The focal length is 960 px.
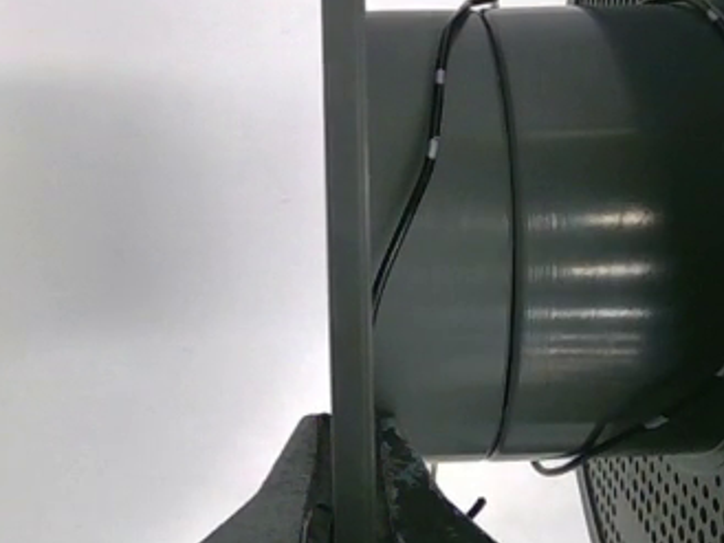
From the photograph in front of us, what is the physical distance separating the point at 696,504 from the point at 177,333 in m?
0.297

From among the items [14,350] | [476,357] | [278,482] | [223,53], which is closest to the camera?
[278,482]

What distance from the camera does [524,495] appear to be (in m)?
0.456

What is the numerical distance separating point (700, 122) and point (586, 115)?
0.060ft

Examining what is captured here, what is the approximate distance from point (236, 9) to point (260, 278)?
12.9 centimetres

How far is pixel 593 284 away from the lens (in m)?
0.150

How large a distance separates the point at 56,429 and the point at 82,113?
0.460ft

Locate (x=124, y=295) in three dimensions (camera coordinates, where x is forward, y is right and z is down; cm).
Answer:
(42.2, -10.4, 1.1)

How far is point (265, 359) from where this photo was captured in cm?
43.4

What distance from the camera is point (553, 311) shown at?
5.88 inches

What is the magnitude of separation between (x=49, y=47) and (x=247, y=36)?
0.295ft

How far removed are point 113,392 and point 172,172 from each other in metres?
0.102

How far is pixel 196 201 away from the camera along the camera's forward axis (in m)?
0.438

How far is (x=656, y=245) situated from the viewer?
0.150m

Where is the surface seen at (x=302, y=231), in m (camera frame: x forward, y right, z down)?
(0.449, -0.028, -0.018)

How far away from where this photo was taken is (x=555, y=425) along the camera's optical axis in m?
0.154

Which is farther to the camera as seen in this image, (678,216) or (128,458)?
(128,458)

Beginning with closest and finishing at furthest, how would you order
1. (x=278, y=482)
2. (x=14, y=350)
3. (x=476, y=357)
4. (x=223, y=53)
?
(x=278, y=482), (x=476, y=357), (x=14, y=350), (x=223, y=53)

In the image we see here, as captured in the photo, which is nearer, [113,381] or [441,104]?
[441,104]

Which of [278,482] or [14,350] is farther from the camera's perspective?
[14,350]

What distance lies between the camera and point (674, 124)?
15.5cm

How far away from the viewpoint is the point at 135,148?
17.11 inches

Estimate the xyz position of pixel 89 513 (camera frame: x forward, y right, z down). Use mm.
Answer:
(401, -116, 103)
